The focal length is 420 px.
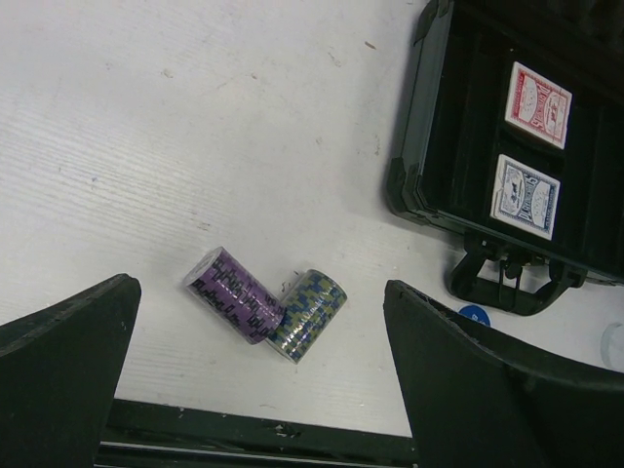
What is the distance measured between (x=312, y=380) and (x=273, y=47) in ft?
0.942

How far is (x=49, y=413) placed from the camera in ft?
0.285

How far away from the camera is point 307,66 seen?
372 millimetres

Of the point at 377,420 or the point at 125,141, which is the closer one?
the point at 125,141

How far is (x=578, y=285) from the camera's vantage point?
466 millimetres

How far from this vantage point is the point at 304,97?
1.212 ft

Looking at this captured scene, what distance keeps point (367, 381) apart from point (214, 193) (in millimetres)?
217

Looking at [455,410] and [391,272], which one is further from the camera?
[391,272]

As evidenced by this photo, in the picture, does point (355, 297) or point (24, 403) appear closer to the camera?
point (24, 403)

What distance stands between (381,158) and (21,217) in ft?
0.986

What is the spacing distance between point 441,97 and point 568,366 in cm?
32.9

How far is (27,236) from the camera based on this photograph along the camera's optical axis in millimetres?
269

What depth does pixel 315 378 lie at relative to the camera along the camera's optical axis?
1.193 ft

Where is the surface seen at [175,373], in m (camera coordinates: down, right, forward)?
(0.106, -0.104, 0.311)

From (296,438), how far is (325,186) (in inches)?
8.57

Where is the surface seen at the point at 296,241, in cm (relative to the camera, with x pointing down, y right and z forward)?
(0.6, -1.4, 36.1)

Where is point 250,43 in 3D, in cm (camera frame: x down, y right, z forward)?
(-15.9, -5.2, 34.9)

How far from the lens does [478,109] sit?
1.412 feet

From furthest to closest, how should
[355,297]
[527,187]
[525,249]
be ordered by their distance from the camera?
1. [527,187]
2. [525,249]
3. [355,297]

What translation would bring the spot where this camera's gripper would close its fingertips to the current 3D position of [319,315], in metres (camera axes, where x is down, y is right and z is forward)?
(0.044, 0.024, 0.177)

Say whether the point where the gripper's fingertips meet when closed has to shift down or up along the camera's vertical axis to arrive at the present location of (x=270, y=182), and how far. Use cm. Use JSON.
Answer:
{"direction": "up", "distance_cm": 6.1}

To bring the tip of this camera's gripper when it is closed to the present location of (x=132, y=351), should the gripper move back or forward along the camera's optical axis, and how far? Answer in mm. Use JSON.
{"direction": "forward", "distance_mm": 149}

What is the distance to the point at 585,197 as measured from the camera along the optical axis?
49.8 centimetres

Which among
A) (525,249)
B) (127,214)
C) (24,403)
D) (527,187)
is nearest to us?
(24,403)

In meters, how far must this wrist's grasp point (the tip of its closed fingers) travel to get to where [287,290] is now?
0.209

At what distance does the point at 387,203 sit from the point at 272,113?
5.35 inches

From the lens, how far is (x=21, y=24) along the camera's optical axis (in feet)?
0.895
